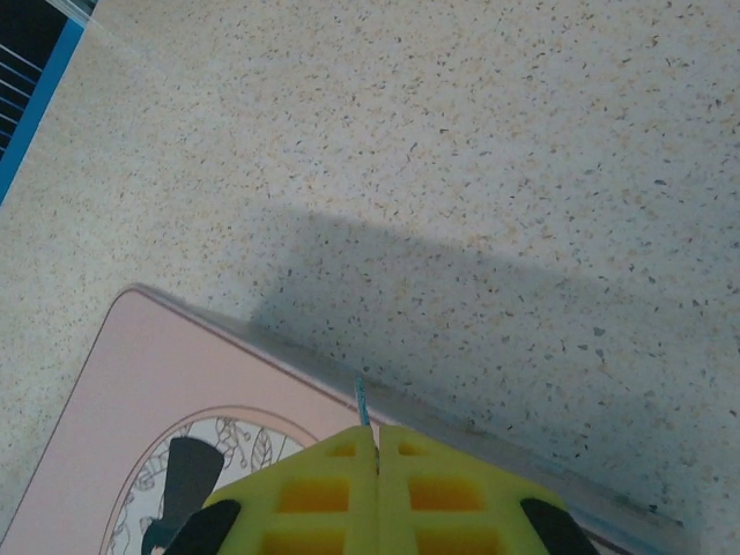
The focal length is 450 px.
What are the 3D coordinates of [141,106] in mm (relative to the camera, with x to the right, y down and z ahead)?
(-212, -162, 414)

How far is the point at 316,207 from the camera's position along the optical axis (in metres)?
0.279

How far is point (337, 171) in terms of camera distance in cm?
27.9

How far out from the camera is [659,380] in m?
0.173

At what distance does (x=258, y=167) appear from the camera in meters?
0.315

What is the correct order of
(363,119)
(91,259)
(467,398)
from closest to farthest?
(467,398)
(363,119)
(91,259)

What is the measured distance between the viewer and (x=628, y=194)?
0.646 feet

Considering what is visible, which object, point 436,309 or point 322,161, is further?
point 322,161

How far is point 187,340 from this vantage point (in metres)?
0.173

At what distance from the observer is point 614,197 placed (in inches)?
7.85

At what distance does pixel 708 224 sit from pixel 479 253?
93 millimetres

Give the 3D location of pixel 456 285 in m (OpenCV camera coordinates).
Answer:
(0.041, 0.001, 0.223)

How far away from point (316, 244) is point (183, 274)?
113 millimetres

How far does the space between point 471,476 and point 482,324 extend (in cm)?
14.5

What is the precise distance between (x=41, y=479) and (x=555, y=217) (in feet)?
0.840

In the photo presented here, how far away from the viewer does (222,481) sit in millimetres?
145

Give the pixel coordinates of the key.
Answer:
(361, 400)

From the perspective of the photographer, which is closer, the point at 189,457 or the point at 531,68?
the point at 189,457
